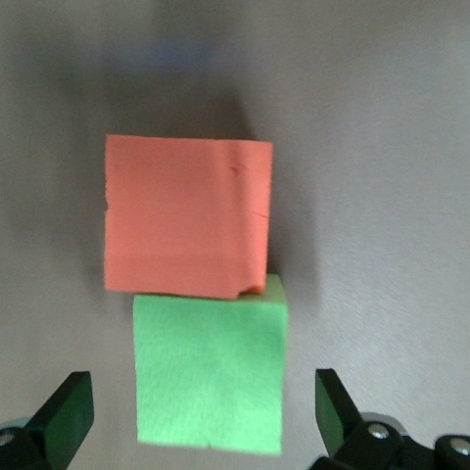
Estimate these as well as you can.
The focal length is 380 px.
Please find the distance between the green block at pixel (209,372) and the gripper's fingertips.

Distance is 1.8 cm.

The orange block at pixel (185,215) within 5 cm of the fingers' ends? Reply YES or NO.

NO.

